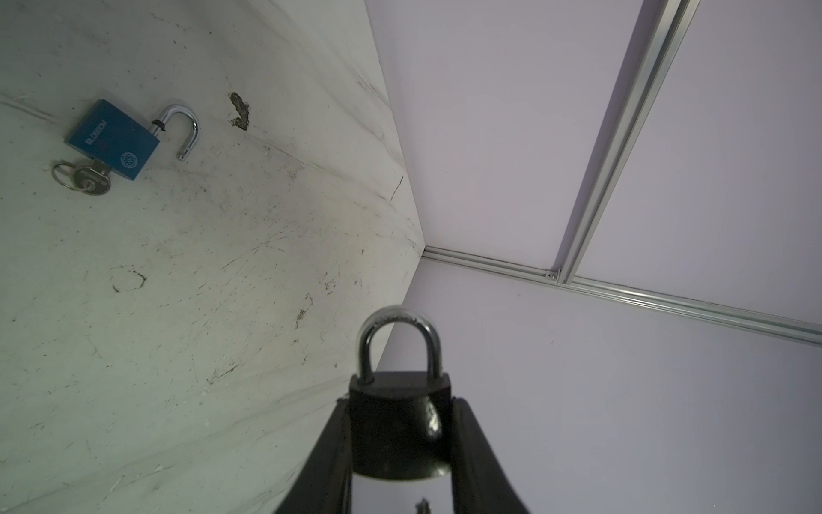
Exceeds 50 mm in width: the black padlock near (398, 402)? Return a boolean.
Answer: False
Estimate the camera's range to the black padlock near (398, 402).
Answer: About 84 mm.
